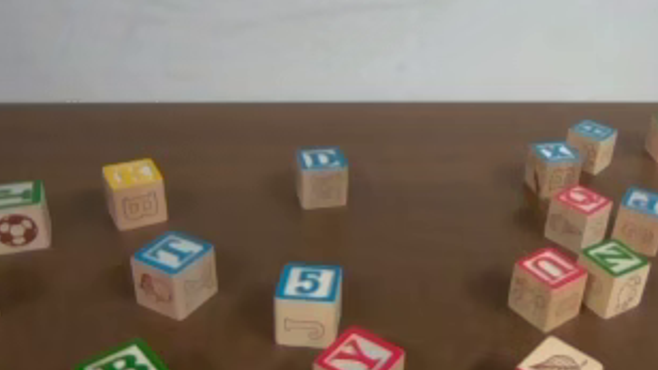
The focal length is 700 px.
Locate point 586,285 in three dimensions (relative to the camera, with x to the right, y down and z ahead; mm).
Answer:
(146, 57, 376)

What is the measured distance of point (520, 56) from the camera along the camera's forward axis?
622mm

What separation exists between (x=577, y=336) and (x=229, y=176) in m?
0.269

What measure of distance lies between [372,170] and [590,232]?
17.0 centimetres

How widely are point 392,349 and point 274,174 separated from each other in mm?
227

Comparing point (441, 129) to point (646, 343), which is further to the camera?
point (441, 129)

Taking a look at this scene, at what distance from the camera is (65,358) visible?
0.354 meters

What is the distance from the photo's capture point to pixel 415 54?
0.615 m

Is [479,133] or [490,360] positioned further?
[479,133]

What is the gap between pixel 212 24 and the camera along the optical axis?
592 mm

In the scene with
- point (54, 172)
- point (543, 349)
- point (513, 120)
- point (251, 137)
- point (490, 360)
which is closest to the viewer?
point (543, 349)

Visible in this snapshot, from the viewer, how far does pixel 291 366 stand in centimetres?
34.6

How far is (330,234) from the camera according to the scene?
0.447 m

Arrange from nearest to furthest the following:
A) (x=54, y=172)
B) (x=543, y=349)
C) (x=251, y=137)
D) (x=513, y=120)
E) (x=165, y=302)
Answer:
(x=543, y=349), (x=165, y=302), (x=54, y=172), (x=251, y=137), (x=513, y=120)

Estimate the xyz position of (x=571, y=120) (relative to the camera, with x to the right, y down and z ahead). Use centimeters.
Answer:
(22.2, -5.9, 61.0)

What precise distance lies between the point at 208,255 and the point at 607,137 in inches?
12.45

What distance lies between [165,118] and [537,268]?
348mm

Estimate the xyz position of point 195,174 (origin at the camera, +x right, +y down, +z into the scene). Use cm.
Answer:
(-9.1, -0.7, 51.2)

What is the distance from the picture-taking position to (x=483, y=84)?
634mm

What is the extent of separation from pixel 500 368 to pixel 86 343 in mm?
206

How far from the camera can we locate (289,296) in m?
0.346

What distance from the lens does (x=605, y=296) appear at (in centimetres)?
36.7

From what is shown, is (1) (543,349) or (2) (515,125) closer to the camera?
(1) (543,349)
